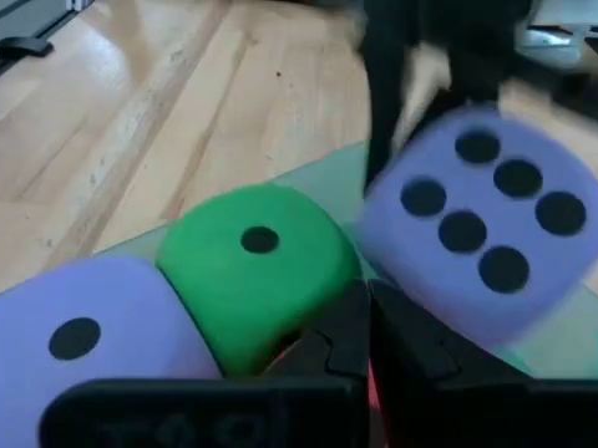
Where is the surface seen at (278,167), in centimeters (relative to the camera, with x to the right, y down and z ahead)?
(-1.7, -4.9, 35.3)

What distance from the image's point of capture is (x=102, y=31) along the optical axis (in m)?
0.509

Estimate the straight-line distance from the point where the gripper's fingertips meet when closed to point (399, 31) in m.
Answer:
0.127

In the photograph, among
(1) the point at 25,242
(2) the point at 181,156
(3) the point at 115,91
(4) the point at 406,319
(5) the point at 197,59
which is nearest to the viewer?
(4) the point at 406,319

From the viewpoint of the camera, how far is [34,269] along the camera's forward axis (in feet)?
0.898

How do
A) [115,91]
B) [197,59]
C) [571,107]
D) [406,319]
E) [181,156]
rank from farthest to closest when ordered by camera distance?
[197,59] > [115,91] > [181,156] > [571,107] > [406,319]

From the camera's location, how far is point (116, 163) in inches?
13.62

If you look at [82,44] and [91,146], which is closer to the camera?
[91,146]

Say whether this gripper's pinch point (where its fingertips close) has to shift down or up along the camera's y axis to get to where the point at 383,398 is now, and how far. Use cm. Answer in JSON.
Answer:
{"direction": "down", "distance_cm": 1.9}

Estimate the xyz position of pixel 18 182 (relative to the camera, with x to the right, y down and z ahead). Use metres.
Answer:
(-0.219, -0.033, 0.327)

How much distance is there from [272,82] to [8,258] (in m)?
0.299

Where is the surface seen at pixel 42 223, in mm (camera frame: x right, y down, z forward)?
(-184, 0, 300)

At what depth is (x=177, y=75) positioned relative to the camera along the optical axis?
449mm

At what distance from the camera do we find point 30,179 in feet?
1.081

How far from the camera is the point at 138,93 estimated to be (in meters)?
0.419

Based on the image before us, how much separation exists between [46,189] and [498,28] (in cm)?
32.8

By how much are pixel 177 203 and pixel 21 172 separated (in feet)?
0.431

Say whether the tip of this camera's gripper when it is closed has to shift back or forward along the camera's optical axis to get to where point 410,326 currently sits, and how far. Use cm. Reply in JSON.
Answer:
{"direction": "back", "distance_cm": 3.5}

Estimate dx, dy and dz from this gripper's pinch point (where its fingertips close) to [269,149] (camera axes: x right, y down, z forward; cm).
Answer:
(-4.4, -8.6, 26.0)

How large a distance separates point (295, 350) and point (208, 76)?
1.439 feet

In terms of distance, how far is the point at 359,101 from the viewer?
434mm

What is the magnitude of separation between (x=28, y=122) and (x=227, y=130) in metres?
0.178

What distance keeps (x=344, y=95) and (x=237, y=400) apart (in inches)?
17.27

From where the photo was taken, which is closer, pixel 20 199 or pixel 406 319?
pixel 406 319

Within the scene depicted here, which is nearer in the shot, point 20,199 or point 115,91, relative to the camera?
point 20,199

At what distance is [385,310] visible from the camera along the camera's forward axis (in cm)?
8.2

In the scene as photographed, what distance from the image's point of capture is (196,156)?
0.357 m
